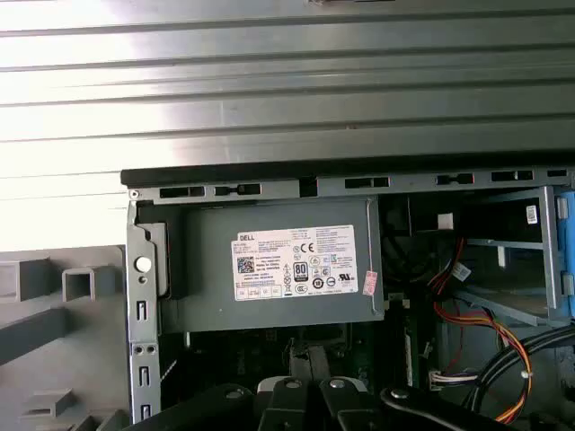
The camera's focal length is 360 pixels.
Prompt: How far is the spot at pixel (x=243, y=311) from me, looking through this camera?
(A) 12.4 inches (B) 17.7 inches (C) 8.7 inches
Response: (C) 8.7 inches

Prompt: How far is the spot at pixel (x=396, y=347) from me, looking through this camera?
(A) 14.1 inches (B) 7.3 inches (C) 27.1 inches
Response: (A) 14.1 inches

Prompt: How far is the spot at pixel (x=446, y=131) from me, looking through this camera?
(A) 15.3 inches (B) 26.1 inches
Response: (A) 15.3 inches

